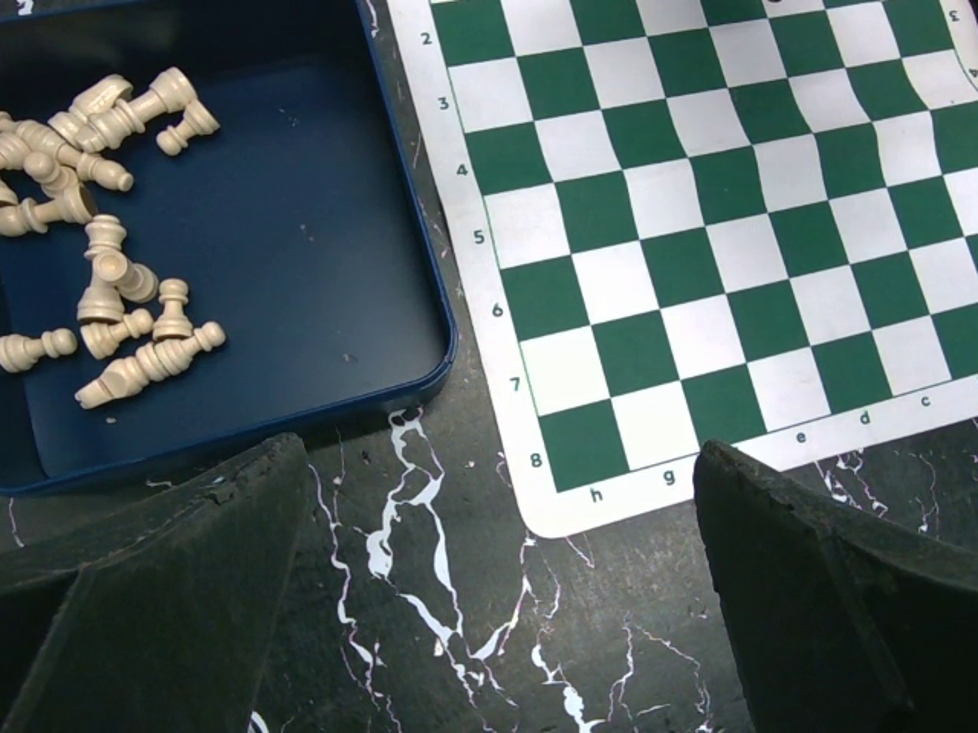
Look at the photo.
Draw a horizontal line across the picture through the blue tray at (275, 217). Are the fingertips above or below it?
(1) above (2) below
(2)
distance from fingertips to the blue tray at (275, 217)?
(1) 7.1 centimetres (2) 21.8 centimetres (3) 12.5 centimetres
(2)
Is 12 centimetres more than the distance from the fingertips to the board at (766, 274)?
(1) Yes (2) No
(2)
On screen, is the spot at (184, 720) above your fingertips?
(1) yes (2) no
(2)
